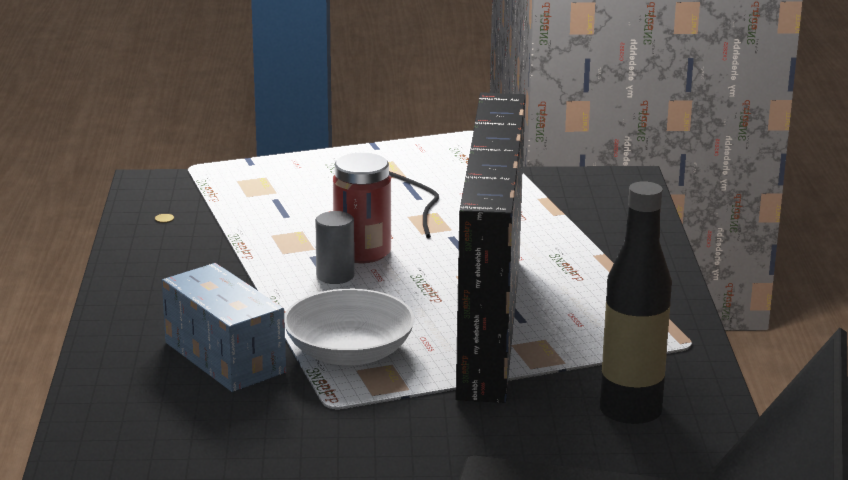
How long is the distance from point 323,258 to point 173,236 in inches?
8.66

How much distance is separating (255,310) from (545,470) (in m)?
0.336

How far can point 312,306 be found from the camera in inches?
72.20

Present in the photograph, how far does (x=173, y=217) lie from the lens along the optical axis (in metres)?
2.094

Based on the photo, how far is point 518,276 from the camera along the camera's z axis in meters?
1.960

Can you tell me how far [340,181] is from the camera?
6.409 ft

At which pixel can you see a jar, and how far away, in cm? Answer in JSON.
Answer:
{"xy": [365, 202], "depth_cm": 194.8}

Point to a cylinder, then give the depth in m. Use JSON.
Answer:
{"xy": [334, 247], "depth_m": 1.919}

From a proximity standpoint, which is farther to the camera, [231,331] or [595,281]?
[595,281]

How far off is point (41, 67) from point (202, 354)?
9.309 ft

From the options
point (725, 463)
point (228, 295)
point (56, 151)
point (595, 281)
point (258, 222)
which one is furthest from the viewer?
point (56, 151)

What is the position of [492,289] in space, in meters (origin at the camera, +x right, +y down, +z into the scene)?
(0.064, 0.046, 1.662)

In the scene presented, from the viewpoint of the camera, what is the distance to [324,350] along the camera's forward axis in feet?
5.694

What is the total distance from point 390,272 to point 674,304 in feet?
1.027

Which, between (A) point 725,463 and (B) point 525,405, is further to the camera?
(B) point 525,405

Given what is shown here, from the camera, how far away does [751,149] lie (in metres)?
3.065

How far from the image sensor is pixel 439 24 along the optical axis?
4.777 meters

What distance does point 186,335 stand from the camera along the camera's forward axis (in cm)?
177.9

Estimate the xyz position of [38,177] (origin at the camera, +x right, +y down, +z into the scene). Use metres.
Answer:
(-0.829, -0.134, 3.824)
